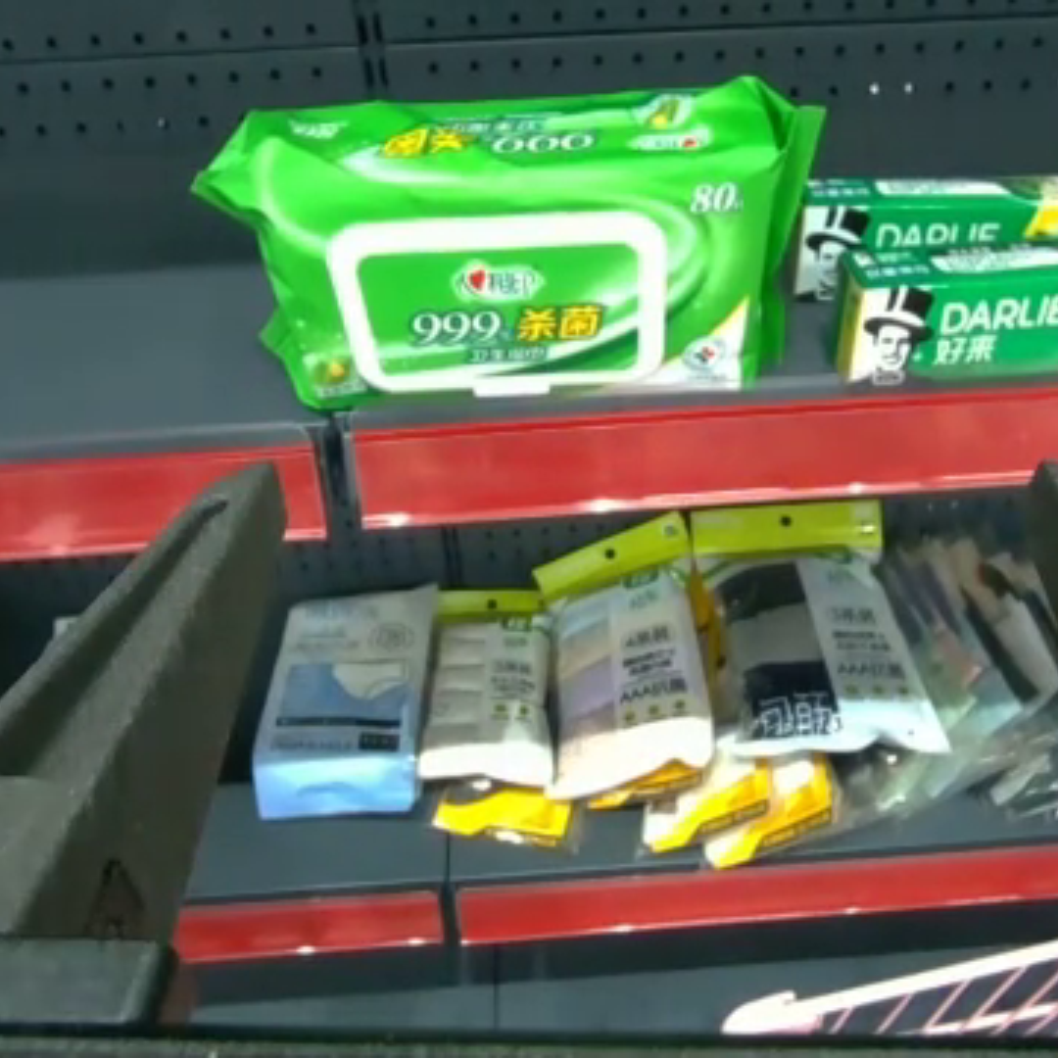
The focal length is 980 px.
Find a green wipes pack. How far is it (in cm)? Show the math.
Position in the image: (506, 251)
Edges: (265, 263), (796, 229)
Apparent size = √((796 - 265)² + (263 - 229)²) = 532 px
True size ≈ 18.4 cm
Distance = focal length · true size / apparent size = 980 · 18.4 / 532 = 33.9 cm
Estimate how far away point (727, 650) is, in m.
0.74
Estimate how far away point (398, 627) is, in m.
0.79
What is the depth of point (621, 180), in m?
0.32
